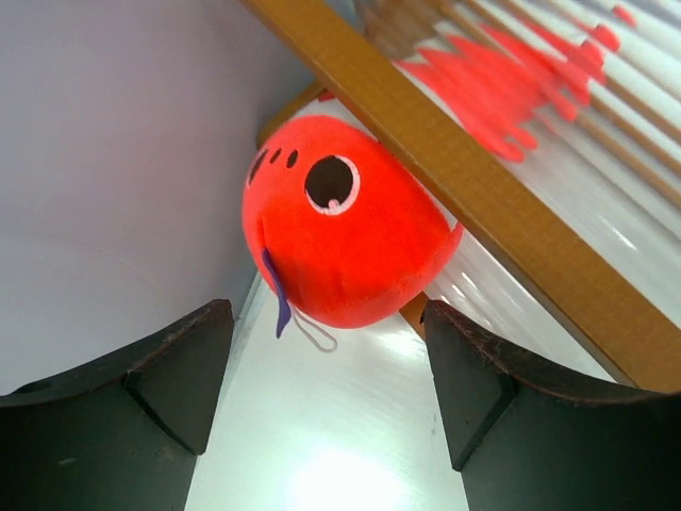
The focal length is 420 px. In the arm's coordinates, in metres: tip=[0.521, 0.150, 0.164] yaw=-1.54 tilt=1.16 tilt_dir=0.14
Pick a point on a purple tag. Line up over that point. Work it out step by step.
Purple tag: at (268, 263)
Spot straight below the gripper: (345, 316)
Offset right in the picture ≈ -0.030 m
Offset up in the picture ≈ 0.022 m
Picture right, in the arm's axes = (cos(yaw), sin(yaw)) = (cos(-1.54), sin(-1.54)) = (0.031, -1.000)
Picture up, in the arm's axes = (-sin(yaw), cos(yaw)) = (1.000, 0.031)
Move = offset right × picture right + offset up × picture up = -0.030 × (0.031, -1.000) + 0.022 × (1.000, 0.031) = (0.021, 0.031) m
Target = tip + move = (0.521, 0.150) + (0.021, 0.031) = (0.542, 0.181) m
Length of the move = √(0.021² + 0.031²) = 0.037 m
Lined up before moving (within 0.02 m)? 0.037 ≥ 0.02, so no
